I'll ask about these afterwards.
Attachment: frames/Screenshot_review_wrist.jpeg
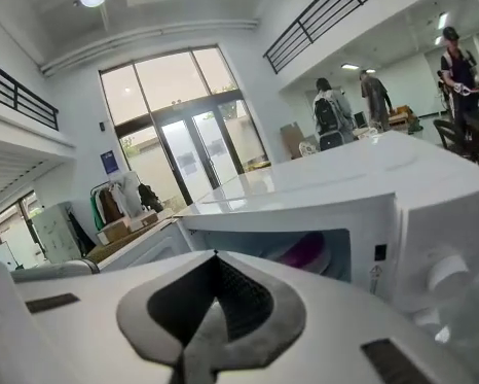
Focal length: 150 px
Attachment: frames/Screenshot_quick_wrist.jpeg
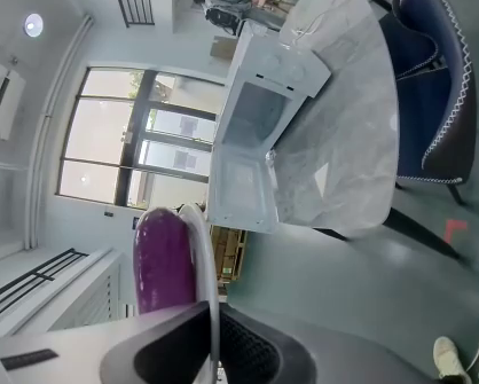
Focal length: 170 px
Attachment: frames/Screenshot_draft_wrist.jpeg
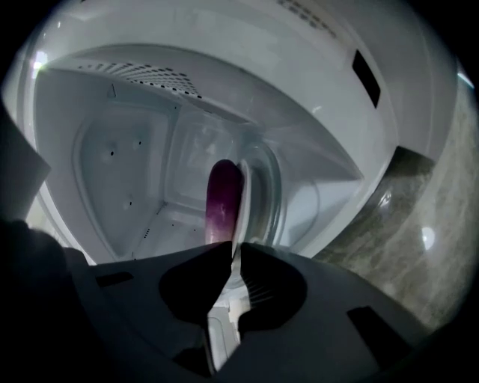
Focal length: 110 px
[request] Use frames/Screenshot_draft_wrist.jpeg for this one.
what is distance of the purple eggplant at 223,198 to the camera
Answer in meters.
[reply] ~0.12 m.
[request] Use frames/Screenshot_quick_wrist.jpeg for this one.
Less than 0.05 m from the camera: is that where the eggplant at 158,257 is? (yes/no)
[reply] No.
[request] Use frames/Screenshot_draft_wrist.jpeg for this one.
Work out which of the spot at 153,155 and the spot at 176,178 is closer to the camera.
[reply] The spot at 153,155.
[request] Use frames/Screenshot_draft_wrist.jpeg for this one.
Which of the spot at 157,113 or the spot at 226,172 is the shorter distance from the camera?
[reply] The spot at 226,172.
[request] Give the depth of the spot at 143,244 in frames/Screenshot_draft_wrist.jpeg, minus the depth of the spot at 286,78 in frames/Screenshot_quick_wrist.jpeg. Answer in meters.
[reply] -0.27 m.
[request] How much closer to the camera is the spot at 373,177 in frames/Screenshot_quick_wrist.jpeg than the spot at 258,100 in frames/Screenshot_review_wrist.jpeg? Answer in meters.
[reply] 3.37 m.
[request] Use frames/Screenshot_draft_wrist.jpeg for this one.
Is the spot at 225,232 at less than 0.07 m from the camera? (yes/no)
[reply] No.
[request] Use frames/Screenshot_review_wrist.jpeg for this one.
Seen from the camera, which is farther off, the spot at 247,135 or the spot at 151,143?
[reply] The spot at 247,135.
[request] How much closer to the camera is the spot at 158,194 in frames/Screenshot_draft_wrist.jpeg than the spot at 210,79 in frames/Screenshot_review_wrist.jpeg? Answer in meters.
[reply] 3.24 m.
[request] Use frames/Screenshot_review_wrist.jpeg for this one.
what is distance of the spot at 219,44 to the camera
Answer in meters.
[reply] ~3.28 m.
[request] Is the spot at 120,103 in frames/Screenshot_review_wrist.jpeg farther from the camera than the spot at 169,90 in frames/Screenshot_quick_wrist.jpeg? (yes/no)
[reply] No.
